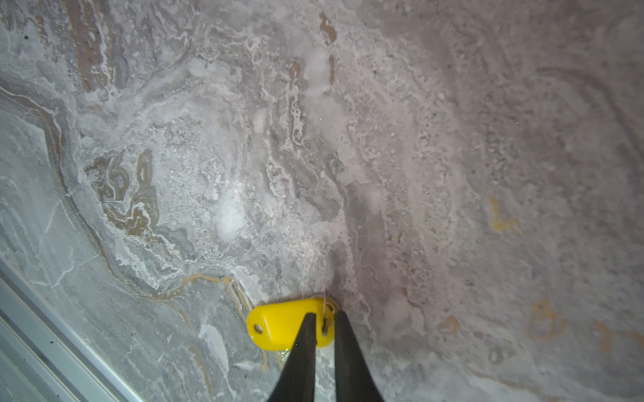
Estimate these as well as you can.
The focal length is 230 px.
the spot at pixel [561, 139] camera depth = 8 centimetres
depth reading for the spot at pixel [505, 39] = 8 centimetres
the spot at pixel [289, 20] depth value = 10 centimetres
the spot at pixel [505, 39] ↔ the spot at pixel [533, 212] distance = 6 centimetres
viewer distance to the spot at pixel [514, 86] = 8 centimetres
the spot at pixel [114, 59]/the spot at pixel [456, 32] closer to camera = the spot at pixel [456, 32]
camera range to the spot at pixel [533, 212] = 8 centimetres
